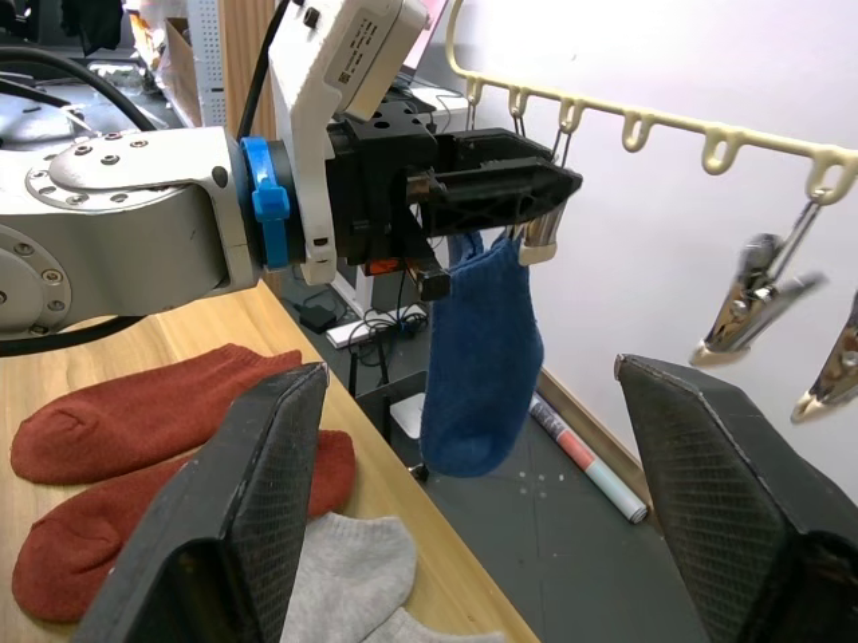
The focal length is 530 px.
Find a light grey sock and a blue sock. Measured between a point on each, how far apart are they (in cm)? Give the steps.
Light grey sock: at (358, 563), depth ≈ 31.1 cm
Blue sock: at (487, 342), depth ≈ 32.0 cm
Difference across the image ≈ 15.3 cm
Depth difference = 32.0 − 31.1 = 0.9 cm
Distance = √(difference across the image² + depth difference²) = √(15.3² + 0.9²) = 15.3 cm
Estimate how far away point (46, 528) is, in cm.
29.8
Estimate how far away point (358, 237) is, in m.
0.22
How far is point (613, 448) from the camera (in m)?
1.16
